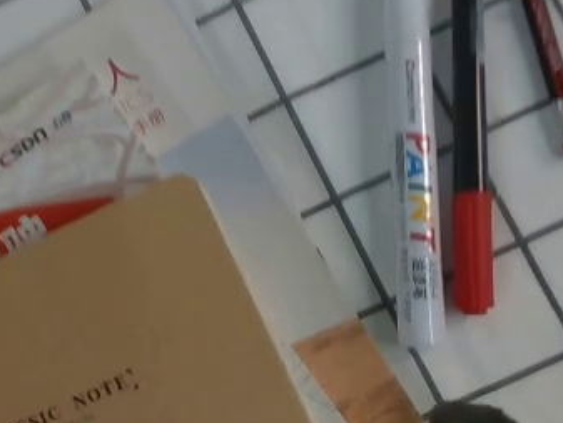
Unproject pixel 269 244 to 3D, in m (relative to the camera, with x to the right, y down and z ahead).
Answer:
(-0.004, 0.011, 0.339)

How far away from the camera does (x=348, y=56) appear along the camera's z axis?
35.6 centimetres

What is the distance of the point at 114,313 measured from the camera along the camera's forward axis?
12.05 inches

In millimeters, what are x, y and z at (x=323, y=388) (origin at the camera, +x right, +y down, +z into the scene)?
(14, 58, 331)

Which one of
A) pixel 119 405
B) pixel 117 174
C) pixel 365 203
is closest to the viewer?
pixel 119 405

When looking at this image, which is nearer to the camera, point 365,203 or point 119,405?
point 119,405

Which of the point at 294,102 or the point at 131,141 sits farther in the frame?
the point at 294,102

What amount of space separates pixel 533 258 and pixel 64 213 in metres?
0.15

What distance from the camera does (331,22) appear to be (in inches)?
14.11

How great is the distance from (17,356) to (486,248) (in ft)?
0.50

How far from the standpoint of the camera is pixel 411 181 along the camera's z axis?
0.33 metres

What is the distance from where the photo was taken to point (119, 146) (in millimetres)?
327

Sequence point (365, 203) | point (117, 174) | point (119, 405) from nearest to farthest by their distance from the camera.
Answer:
point (119, 405) → point (117, 174) → point (365, 203)

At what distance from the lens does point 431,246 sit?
1.084 feet

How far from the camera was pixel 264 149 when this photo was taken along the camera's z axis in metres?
0.35

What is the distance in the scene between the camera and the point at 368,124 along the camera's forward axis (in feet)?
1.15

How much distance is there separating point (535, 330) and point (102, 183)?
0.15 m

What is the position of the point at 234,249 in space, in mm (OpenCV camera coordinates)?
(-15, 13, 338)

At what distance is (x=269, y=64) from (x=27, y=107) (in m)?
0.09

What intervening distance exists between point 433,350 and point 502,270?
0.04m

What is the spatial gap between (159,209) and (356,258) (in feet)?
0.24

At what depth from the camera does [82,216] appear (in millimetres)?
311

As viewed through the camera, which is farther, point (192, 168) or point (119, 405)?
point (192, 168)
